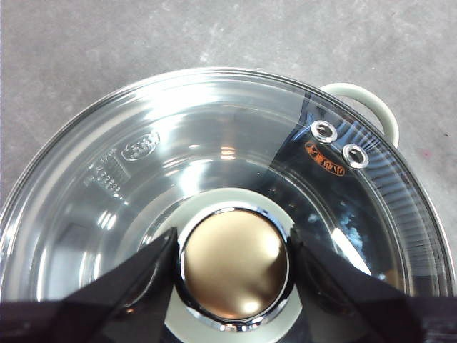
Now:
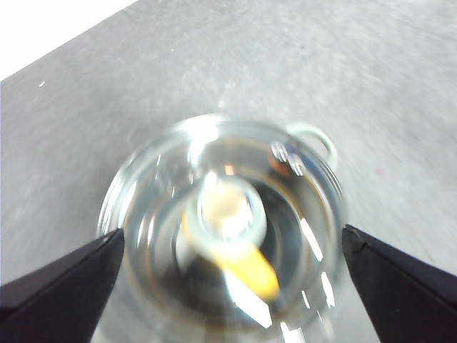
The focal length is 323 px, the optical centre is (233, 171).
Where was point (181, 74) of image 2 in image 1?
[146, 14]
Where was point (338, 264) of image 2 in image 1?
hidden
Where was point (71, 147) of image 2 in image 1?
out of view
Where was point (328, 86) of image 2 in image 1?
[351, 35]
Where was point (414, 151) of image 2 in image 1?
out of view
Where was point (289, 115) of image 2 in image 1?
[300, 74]
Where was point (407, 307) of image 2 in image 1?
on the gripper
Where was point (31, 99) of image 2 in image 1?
out of view
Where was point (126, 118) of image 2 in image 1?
[65, 78]
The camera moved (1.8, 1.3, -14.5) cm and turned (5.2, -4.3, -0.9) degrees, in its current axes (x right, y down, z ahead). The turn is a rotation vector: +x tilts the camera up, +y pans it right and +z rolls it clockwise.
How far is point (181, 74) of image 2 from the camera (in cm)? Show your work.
Match in image 1: (146, 14)
Lens distortion: small
Without the rotation = (146, 14) rotated by (-5.2, 4.3, 0.9) degrees = (176, 50)
Parallax in y = 50 - 74 = -24 px
Pixels from centre = 50 - 171 = -121 px
Depth = (focal length * move down - pixels from centre * move ahead) / parallax = (323 * 1.3 - (-121) * (-14.5)) / (-24) = (419.9 - 1754.5) / (-24) = -1334.6 / (-24) = 55.6 cm
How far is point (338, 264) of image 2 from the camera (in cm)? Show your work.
Match in image 1: hidden, so can't triangulate
Depth by eye: about 31.6 cm
